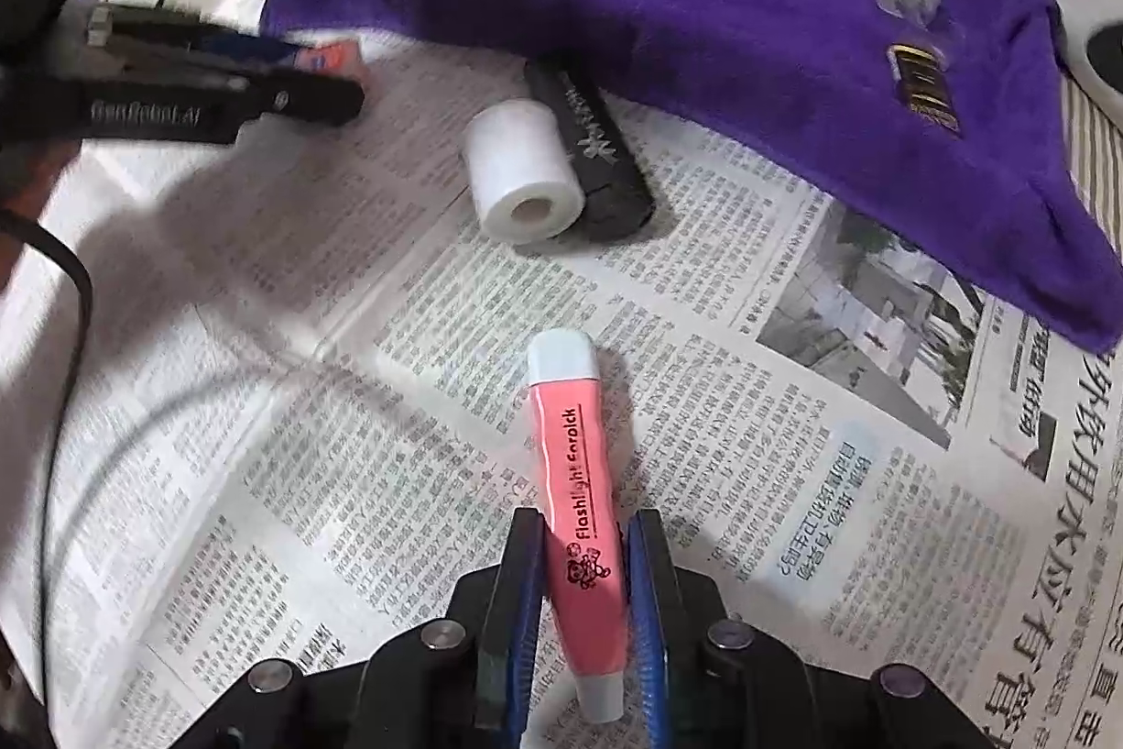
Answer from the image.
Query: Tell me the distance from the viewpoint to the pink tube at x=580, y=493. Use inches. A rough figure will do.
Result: 5 in.
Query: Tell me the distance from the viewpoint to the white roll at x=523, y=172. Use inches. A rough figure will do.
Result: 5 in.
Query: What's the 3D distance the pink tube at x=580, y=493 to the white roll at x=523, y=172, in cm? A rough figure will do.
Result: 8 cm.
